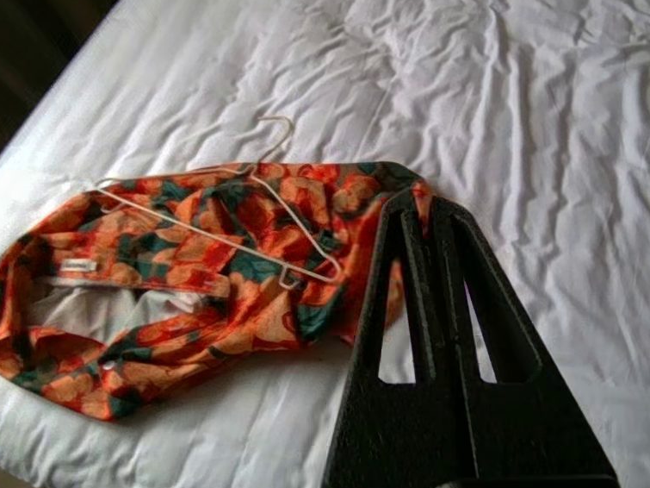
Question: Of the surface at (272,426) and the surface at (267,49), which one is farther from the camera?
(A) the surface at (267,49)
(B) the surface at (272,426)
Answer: A

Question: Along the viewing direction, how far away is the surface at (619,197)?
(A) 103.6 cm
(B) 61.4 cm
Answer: B

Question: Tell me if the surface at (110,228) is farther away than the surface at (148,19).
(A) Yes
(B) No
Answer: B

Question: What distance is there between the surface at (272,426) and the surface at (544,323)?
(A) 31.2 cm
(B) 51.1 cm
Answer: A

